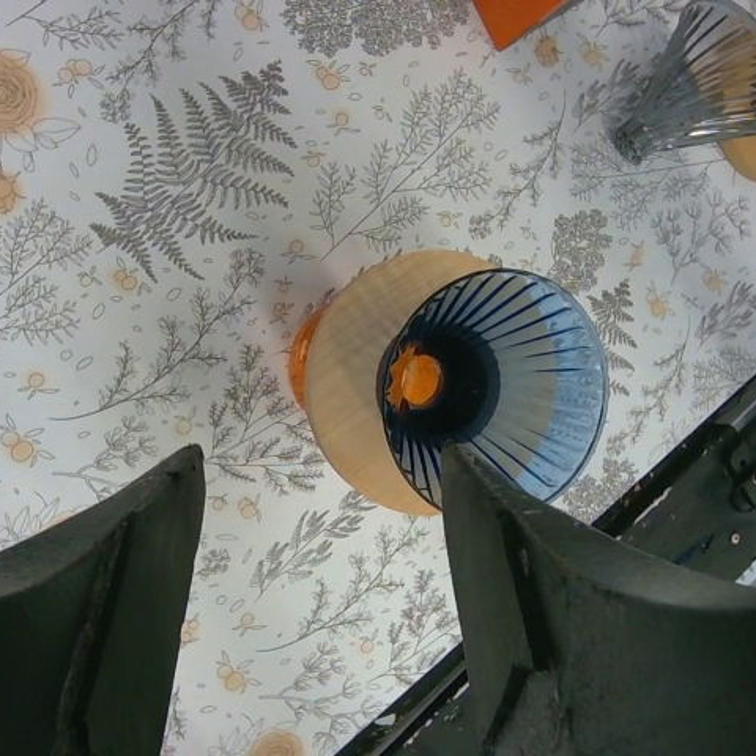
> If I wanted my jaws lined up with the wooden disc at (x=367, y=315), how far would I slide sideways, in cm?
1.9 centimetres to the right, approximately.
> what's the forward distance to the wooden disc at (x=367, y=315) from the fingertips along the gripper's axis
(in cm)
Looks like 11.0 centimetres.
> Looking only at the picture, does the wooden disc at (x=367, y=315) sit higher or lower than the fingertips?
In the picture, the wooden disc at (x=367, y=315) appears higher than the fingertips.
